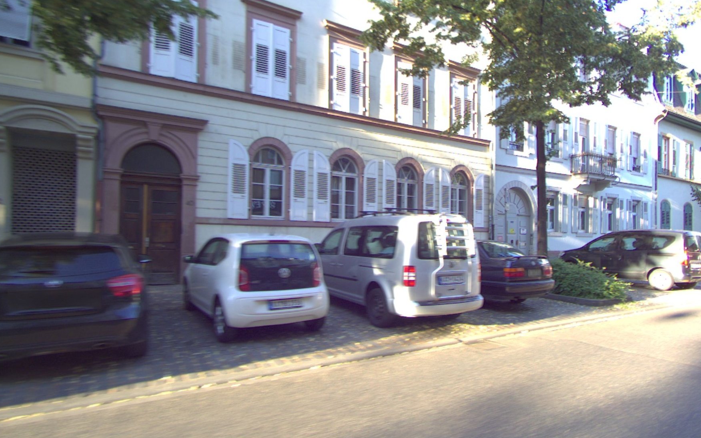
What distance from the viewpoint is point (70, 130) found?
9.31m

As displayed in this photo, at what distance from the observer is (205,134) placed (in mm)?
11094

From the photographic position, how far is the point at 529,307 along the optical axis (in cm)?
818

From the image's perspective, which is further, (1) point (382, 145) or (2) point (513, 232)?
(2) point (513, 232)

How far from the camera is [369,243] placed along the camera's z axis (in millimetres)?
6926

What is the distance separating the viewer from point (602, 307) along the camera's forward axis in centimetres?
832

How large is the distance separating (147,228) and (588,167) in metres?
20.6

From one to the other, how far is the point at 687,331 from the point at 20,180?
13805mm

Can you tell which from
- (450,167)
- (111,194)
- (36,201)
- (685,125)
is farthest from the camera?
(685,125)

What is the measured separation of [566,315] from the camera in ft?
24.8

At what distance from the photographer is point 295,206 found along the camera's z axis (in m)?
12.3

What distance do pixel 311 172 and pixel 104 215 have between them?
5.73 meters

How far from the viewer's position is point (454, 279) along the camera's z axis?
6.22 metres

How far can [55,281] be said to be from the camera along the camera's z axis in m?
4.08

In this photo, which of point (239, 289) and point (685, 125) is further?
point (685, 125)

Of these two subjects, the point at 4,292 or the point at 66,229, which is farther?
the point at 66,229

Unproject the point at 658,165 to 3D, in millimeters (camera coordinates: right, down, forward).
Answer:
(19595, -3275, 24765)

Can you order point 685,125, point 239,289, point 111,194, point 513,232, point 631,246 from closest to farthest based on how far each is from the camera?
point 239,289 < point 111,194 < point 631,246 < point 513,232 < point 685,125

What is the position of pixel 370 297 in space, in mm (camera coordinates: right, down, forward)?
(337, 1277, 6686)

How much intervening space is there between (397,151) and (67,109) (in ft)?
31.9

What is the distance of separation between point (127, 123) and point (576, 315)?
11177 millimetres

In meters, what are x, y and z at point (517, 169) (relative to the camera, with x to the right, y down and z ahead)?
(7.51, -2.13, 17.59)

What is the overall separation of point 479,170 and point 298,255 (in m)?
12.4
